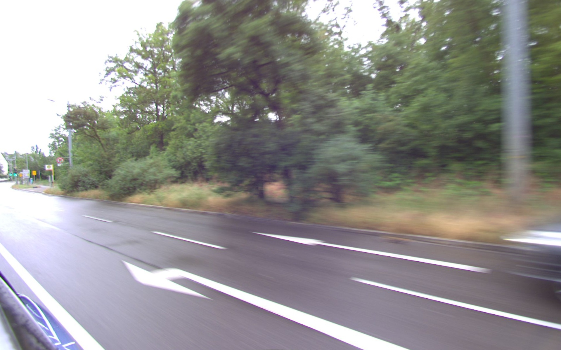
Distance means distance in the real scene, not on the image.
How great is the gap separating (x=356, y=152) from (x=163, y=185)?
12783mm

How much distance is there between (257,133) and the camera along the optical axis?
9.42 metres

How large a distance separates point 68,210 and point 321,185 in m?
13.6

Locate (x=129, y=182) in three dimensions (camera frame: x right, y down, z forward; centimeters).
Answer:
(-897, 49, 1779)

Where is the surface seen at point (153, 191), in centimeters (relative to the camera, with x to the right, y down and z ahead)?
(-633, 88, 1505)

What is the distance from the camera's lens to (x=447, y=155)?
43.3ft

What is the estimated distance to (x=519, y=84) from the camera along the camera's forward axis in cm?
655

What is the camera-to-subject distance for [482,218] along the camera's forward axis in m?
7.04

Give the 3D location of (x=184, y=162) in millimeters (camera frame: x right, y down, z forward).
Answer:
(-7982, -1007, 25335)

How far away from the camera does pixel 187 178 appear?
27.7 metres

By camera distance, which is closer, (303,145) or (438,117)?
(303,145)

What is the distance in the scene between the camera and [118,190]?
1741cm

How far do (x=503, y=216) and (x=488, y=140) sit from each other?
6.79 metres

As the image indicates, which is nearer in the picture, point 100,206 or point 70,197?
point 100,206

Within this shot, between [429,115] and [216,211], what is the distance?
1041 centimetres

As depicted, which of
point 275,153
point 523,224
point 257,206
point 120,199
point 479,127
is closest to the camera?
point 523,224

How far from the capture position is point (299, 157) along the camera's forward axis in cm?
894

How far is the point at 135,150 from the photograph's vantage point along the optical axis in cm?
3810

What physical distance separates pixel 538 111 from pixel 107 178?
25.0m

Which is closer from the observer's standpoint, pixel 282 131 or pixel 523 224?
pixel 523 224

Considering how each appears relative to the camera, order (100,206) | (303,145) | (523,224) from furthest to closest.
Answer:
1. (100,206)
2. (303,145)
3. (523,224)

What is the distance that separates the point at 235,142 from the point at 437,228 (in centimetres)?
651

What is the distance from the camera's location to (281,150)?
33.2 ft
